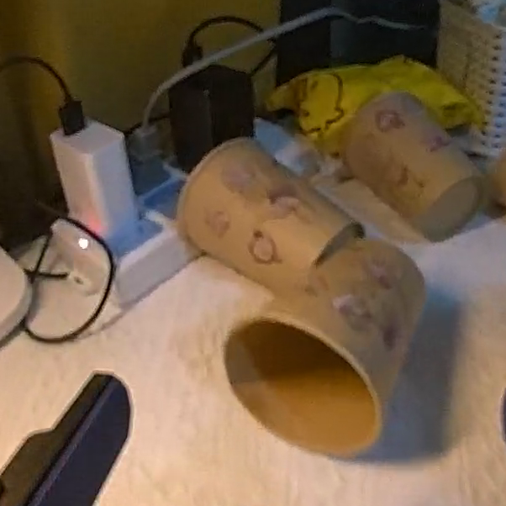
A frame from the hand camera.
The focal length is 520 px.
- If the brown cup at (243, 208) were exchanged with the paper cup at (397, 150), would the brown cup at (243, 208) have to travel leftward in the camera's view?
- No
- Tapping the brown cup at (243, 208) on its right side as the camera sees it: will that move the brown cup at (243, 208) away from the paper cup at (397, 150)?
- Yes
